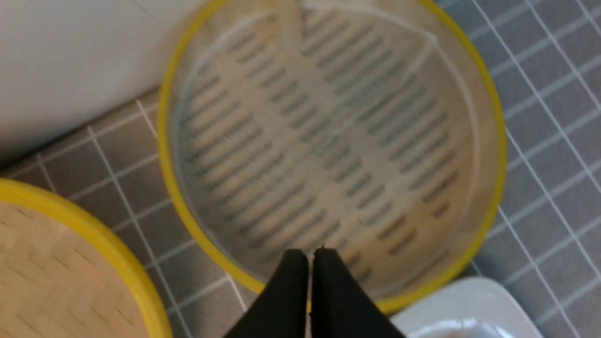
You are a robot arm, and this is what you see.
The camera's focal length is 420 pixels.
The 3D distance between the surface at (141, 93) and the surface at (104, 142) comes to 0.053 m.
Seen from the camera, the surface at (33, 45) lies at a depth of 0.271 m.
The z-distance from the camera to the surface at (555, 268) is 0.376 m.
For the surface at (141, 93) versus the surface at (446, 265), closer to the camera is the surface at (446, 265).
The actual distance between the surface at (446, 265) and the surface at (555, 268) is close to 0.140 m.
